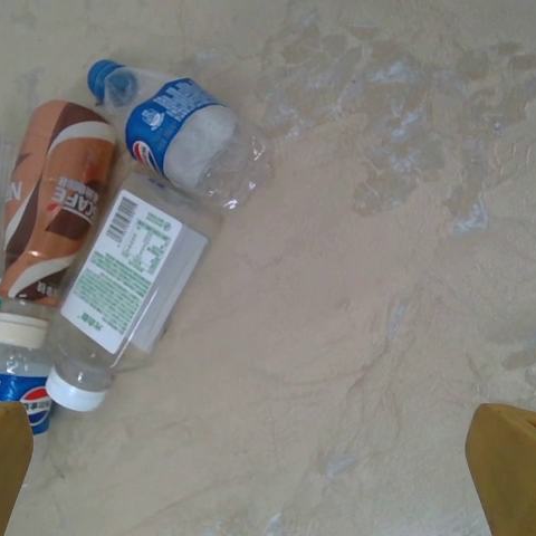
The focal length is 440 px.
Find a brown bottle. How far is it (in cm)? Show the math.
Location: (60, 173)
Endpoints: (21, 299), (81, 106)
Apparent size = sqrt((81 - 21)^2 + (299 - 106)^2) = 202 px
Actual size: about 13.4 cm
Distance = focal length * actual size / apparent size = 440 * 13.4 / 202 = 29.2 cm
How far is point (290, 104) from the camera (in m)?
0.290
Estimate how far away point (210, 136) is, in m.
0.258
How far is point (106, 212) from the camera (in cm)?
30.8
